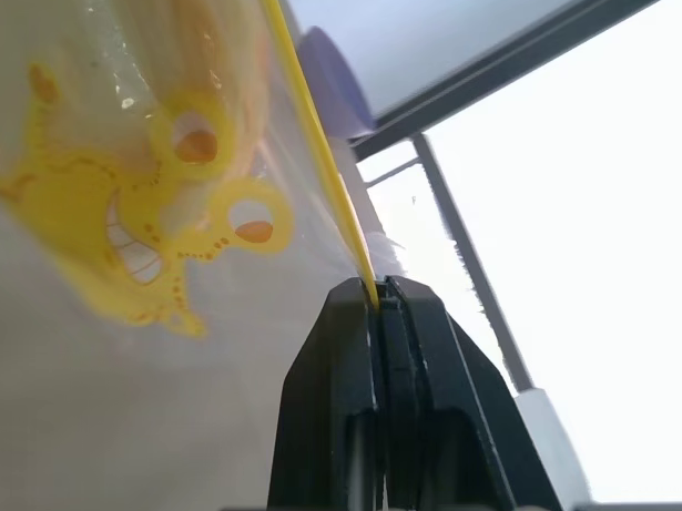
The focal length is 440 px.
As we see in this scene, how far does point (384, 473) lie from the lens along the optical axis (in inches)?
2.49

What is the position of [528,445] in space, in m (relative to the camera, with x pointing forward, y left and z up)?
(0.057, -0.025, -0.025)

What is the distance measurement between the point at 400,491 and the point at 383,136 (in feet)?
2.616

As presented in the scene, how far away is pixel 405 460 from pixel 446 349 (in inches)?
0.68

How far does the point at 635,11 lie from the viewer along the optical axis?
722mm

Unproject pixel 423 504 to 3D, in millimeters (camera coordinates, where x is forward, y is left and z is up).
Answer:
(63, -12, -37)

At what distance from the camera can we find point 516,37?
2.570 feet

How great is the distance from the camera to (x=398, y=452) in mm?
63

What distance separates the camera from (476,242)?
0.780 meters

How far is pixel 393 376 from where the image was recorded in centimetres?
6.4

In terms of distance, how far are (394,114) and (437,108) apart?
0.079 meters

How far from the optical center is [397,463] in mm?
63

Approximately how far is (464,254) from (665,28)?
49.1 cm

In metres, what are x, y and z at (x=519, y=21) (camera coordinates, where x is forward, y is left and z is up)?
(0.750, -0.309, 0.405)

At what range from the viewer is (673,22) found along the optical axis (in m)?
0.714

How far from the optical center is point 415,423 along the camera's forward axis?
0.202ft
